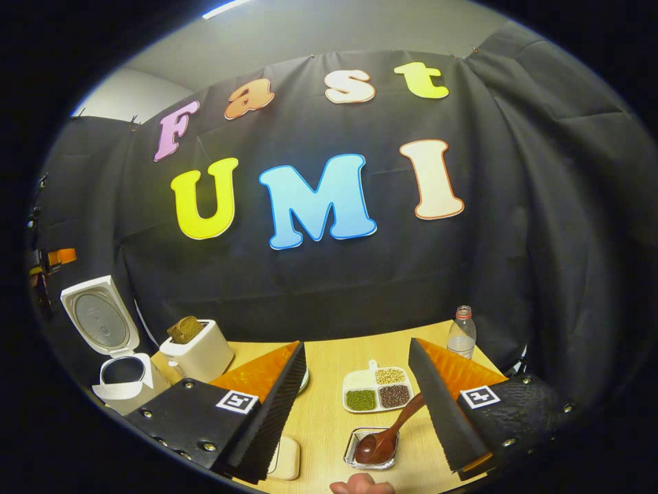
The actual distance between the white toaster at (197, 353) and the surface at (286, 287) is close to 0.382 m.
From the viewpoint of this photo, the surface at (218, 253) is 0.725 m away.
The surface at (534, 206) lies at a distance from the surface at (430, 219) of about 0.371 m.
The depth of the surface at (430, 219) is 0.629 m.
